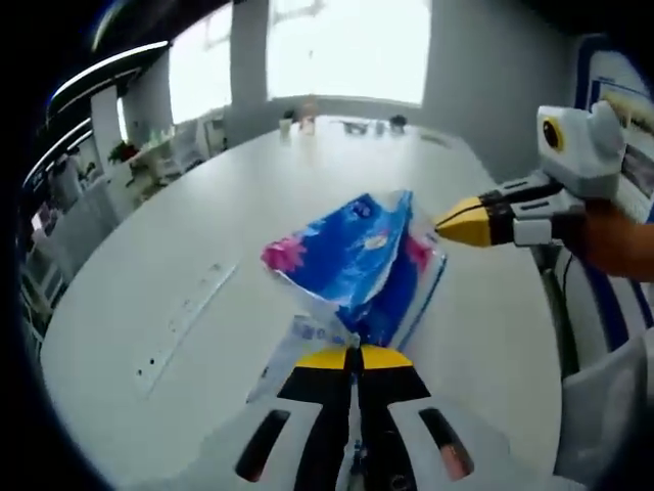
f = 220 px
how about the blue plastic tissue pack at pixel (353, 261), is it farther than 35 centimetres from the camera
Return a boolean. False
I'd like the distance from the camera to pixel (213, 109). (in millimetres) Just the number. 2201
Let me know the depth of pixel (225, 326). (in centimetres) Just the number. 24.8
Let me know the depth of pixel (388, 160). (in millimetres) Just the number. 716
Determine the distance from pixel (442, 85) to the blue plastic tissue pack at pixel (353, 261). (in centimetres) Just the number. 214.6
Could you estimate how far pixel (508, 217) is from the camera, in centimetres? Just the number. 12.6
